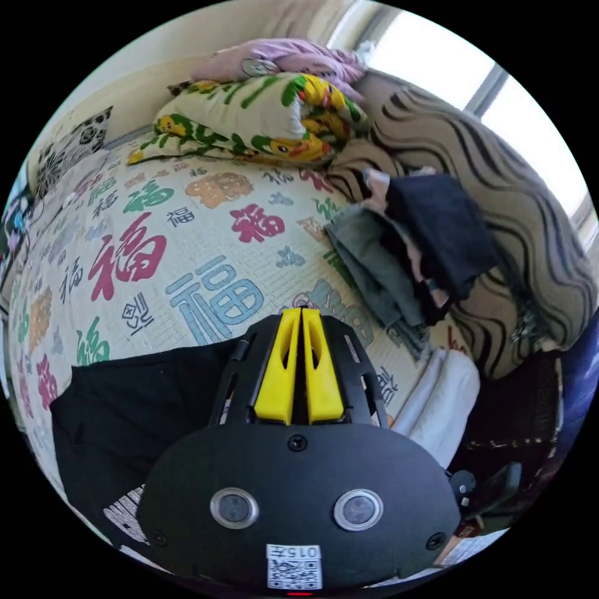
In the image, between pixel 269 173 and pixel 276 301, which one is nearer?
pixel 276 301

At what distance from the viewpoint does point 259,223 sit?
0.402 m

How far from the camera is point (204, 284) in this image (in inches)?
11.93

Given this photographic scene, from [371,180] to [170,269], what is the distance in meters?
0.459

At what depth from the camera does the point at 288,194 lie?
0.487m

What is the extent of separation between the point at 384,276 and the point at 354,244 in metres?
0.101

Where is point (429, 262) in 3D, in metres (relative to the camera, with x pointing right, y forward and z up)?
(0.237, 0.267, 0.078)

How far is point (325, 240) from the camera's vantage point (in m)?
0.442

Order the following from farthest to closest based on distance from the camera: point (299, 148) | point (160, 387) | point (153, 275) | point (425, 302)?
1. point (299, 148)
2. point (425, 302)
3. point (153, 275)
4. point (160, 387)

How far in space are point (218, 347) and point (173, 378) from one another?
94 millimetres

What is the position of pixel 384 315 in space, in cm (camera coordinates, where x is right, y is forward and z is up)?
(18.2, 35.7, -2.2)

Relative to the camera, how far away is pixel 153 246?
29.6 centimetres

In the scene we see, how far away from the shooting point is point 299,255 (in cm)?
39.5

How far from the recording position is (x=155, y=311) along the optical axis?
0.833ft

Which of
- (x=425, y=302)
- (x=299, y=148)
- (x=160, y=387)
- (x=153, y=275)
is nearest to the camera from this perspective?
(x=160, y=387)

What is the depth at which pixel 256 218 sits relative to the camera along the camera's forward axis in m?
0.406

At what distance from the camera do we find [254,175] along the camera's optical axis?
49.2 cm

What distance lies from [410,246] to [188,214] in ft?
1.720

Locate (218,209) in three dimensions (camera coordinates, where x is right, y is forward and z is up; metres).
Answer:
(-0.215, 0.387, 0.250)

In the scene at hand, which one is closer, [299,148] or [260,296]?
[260,296]

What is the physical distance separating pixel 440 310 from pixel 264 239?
439 mm

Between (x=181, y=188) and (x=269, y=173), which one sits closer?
(x=181, y=188)

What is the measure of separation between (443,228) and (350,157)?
50.5cm
